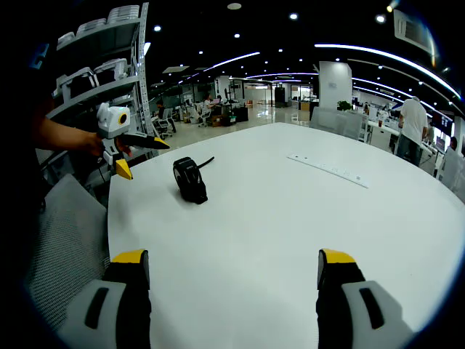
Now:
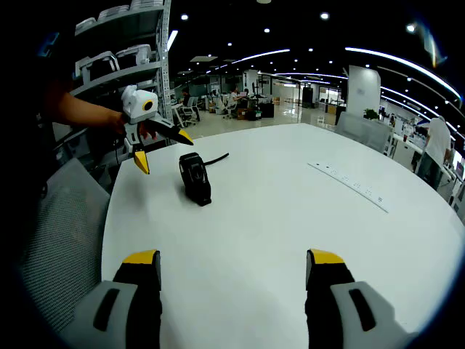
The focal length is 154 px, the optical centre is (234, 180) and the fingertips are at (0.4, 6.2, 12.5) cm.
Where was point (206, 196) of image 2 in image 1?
[203, 194]
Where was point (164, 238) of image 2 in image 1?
[164, 241]
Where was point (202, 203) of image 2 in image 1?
[199, 201]
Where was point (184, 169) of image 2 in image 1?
[179, 173]
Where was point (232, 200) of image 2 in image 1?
[225, 196]
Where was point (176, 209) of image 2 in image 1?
[174, 212]
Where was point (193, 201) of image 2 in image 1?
[190, 201]
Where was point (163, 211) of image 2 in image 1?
[161, 215]
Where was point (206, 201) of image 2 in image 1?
[203, 198]
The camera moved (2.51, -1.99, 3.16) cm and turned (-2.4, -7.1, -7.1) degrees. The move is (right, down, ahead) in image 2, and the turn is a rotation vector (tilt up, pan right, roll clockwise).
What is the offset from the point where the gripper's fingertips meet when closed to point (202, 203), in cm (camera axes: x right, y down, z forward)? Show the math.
Match in image 1: (199, 201)
Lens distortion: small
Corrected for the turn = (199, 201) rotated by (2.4, 7.1, 7.1) degrees = (217, 191)
Parallax in x = 217 − 202 = 15 px
Pixels from centre = 217 − 234 = -17 px
Depth = (focal length × move right − pixels from centre × move ahead) ÷ parallax = (154 × 2.51 − (-17) × 3.16) ÷ 15 = (386.54 − (-53.72)) ÷ 15 = 440.26 ÷ 15 = 29.4 cm
Right of the camera ≈ -6.3 cm
Down from the camera ≈ 4.5 cm
From the fingertips = (right, down, depth) − fingertips = (-6.3, 4.5, 29.4) − (0.4, 6.2, 12.5) = (-6.7, -1.7, 16.9) cm
Would closing now pinch that exact spot? no
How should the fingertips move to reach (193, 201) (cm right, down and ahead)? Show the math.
Match in image 1: (190, 201)
Lens distortion: small
Corrected for the turn = (190, 201) rotated by (2.4, 7.1, 7.1) degrees = (208, 190)
Parallax in x = 208 − 193 = 15 px
Pixels from centre = 208 − 234 = -26 px
Depth = (focal length × move right − pixels from centre × move ahead) ÷ parallax = (154 × 2.51 − (-26) × 3.16) ÷ 15 = (386.54 − (-82.16)) ÷ 15 = 468.7 ÷ 15 = 31.2 cm
Right of the camera ≈ -8.6 cm
Down from the camera ≈ 4.4 cm
From the fingertips = (right, down, depth) − fingertips = (-8.6, 4.4, 31.2) − (0.4, 6.2, 12.5) = (-9.0, -1.8, 18.7) cm
Would closing now pinch that exact spot? no
